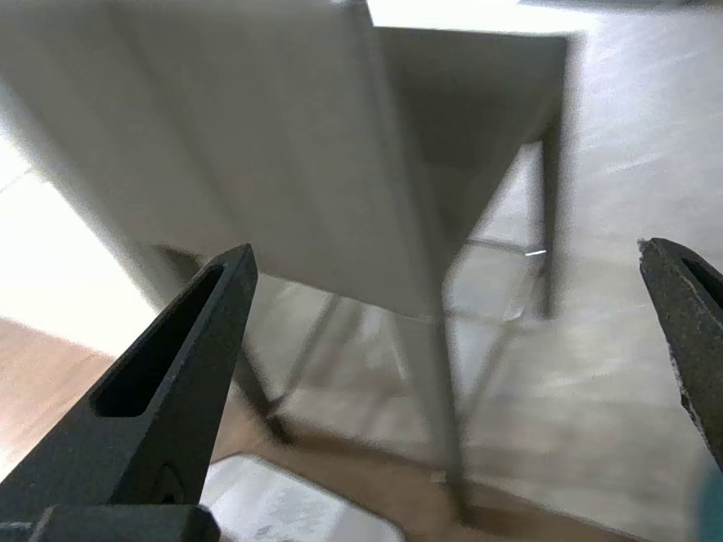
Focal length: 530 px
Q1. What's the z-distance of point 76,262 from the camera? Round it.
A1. 146cm

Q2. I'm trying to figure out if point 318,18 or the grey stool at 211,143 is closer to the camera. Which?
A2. Point 318,18

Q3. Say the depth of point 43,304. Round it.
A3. 137cm

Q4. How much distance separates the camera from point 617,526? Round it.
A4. 76cm

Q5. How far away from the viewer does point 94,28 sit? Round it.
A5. 32cm

